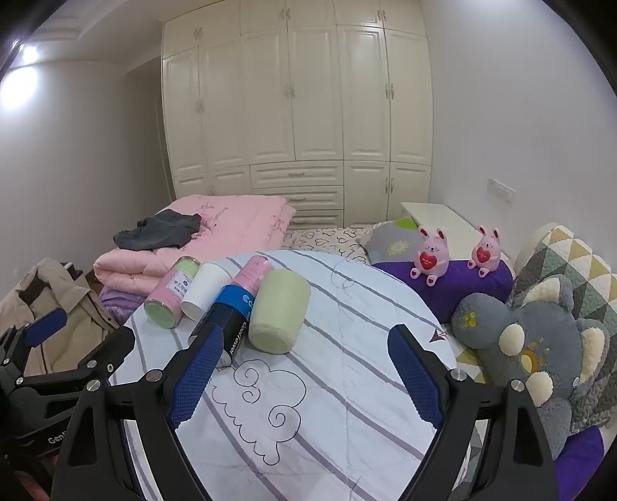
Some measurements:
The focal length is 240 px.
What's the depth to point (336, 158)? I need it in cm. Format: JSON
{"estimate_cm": 182.7}
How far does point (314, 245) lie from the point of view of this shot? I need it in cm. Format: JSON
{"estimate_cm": 151.2}
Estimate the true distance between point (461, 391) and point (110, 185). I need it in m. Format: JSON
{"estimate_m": 3.347}
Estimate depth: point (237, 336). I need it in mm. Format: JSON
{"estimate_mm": 299}
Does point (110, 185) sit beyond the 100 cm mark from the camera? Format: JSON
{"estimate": true}
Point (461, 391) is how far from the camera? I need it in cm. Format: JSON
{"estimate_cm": 6.0}
